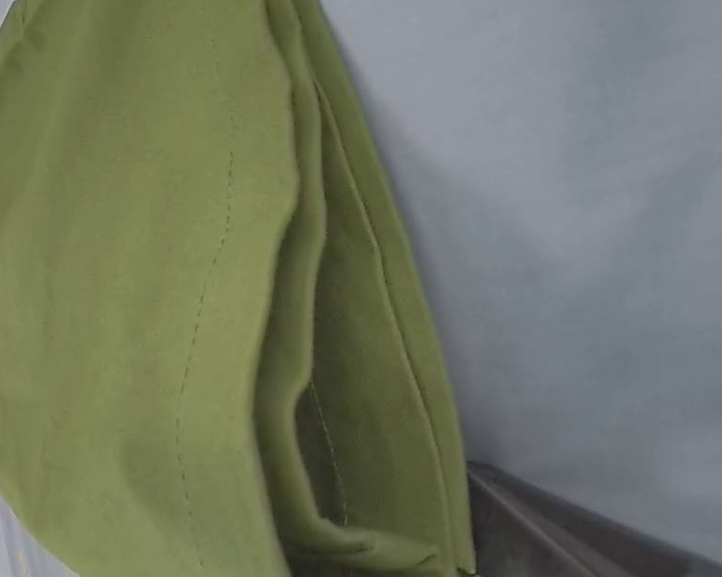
Of the point at 401,370 and the point at 82,33, the camera is farther from the point at 82,33.
From the viewpoint of this photo, the point at 114,216 is 13.0 cm away.
Of the point at 396,189 and the point at 17,552, the camera is closer to the point at 396,189.
The z-distance from the camera to the point at 512,318 is 7.5 cm.
The distance between the lens and the point at 510,436 is 7.7 cm.
